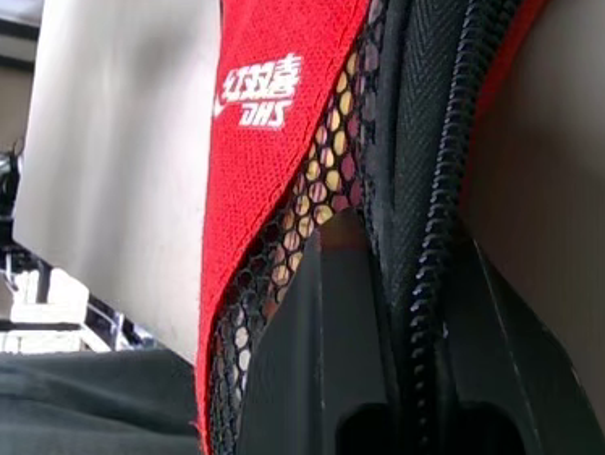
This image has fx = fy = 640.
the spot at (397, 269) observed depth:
70 mm
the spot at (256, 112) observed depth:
135 mm
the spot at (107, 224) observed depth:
373 mm
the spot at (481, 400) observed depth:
62 mm
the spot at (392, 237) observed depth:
71 mm
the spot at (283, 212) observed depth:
117 mm
